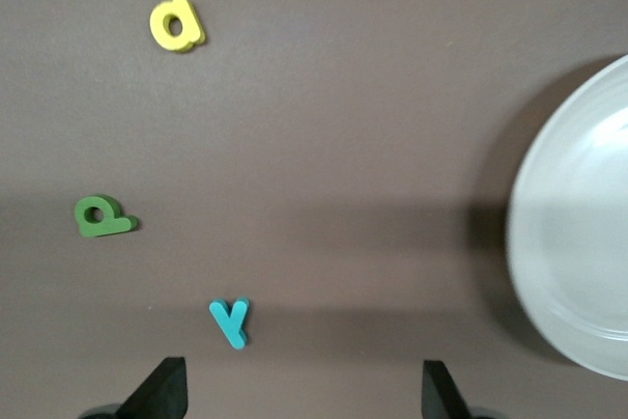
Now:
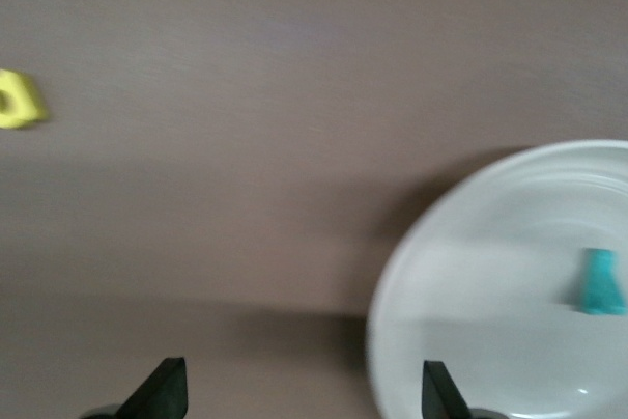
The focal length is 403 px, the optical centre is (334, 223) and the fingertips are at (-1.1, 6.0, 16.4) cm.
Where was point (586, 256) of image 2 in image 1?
out of view
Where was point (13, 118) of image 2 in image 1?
[186, 41]
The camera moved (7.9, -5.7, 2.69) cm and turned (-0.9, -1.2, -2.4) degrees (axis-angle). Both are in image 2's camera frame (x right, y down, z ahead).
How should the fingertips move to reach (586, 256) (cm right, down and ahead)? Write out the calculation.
Same point in image 1: out of view, so can't triangulate
Depth ≈ 20.5 cm
Right of the camera ≈ 13.0 cm
Down from the camera ≈ 1.7 cm
From the fingertips = (right, down, depth) − fingertips = (13.0, 1.7, 20.5) − (-1.1, 6.0, 16.4) = (14.1, -4.3, 4.1) cm
Between the fingers? no
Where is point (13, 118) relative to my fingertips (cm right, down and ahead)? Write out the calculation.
Same point in image 1: (186, 41)
Lens distortion: small
Corrected for the turn = (186, 41) rotated by (0.9, 1.2, 2.4) degrees = (202, 29)
Parallax in x = 202 − 13 = 189 px
Pixels from centre = 202 − 334 = -132 px
Depth = (focal length × move right − pixels from centre × move ahead) / parallax = (403 × 7.9 − (-132) × 2.69) / 189 = (3183.7 − (-355.08)) / 189 = 3538.78 / 189 = 18.7 cm
Right of the camera ≈ -15.1 cm
Down from the camera ≈ -4.9 cm
From the fingertips = (right, down, depth) − fingertips = (-15.1, -4.9, 18.7) − (-1.1, 6.0, 16.4) = (-14.0, -10.9, 2.3) cm
Between the fingers? no
